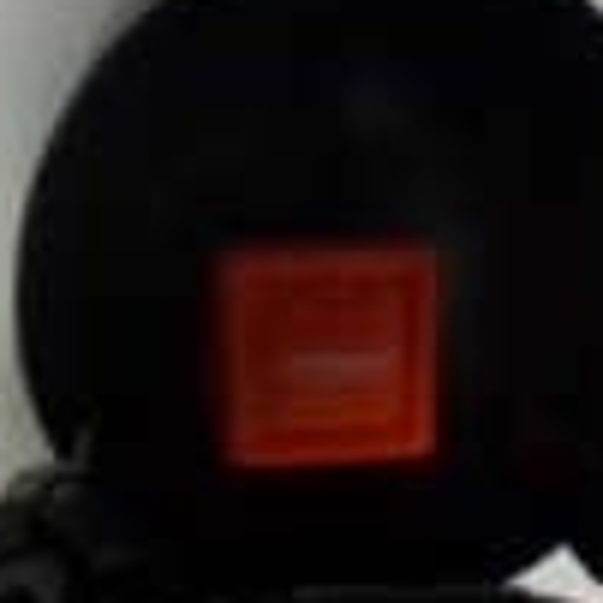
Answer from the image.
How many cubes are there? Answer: There is one cube.
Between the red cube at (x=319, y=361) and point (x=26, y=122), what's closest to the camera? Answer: The red cube at (x=319, y=361).
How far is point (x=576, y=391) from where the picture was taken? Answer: 22.0 cm.
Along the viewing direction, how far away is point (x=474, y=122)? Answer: 22.2 cm.
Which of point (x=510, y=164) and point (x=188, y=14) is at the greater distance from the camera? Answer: Point (x=510, y=164).
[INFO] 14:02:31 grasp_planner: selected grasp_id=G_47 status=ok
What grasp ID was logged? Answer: G_47
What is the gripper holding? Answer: The gripper doesn't appear to be holding anything.
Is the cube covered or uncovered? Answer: uncovered
